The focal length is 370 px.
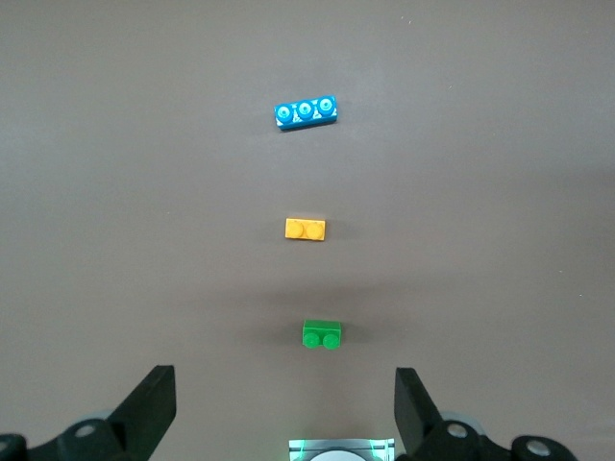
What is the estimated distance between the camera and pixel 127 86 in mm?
607

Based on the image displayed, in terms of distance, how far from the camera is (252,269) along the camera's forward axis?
0.65 m

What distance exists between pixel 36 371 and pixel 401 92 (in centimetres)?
82.0

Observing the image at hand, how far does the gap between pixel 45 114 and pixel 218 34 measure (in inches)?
12.64

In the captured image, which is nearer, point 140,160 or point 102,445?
point 102,445

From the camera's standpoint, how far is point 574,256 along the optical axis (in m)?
0.62

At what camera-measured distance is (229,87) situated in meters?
0.60

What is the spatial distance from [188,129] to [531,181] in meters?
0.57

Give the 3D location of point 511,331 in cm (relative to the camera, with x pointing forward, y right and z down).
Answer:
(64.5, 35.1, 17.0)

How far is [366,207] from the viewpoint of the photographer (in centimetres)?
62.3

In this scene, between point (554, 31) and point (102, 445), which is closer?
point (102, 445)

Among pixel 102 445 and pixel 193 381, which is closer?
pixel 102 445

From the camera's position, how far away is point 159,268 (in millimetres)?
651

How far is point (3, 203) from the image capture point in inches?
25.28

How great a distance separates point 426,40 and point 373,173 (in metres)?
0.22

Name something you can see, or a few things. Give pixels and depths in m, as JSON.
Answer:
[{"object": "green two-stud brick", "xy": [323, 333], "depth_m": 0.618}, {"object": "blue three-stud brick", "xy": [307, 111], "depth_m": 0.565}]

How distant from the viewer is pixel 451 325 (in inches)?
25.48

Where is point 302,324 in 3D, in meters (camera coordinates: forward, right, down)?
(0.657, -0.015, 0.158)
